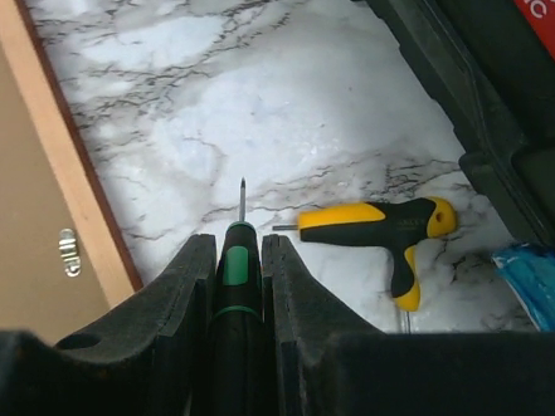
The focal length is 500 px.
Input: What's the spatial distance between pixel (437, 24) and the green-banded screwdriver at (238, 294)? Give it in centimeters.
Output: 10.2 centimeters
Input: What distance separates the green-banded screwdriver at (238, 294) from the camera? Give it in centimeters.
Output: 11.7 centimeters
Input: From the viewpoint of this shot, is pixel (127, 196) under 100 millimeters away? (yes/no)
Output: No
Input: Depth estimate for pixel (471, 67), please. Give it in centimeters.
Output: 14.9 centimeters
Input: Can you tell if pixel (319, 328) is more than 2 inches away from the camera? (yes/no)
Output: Yes
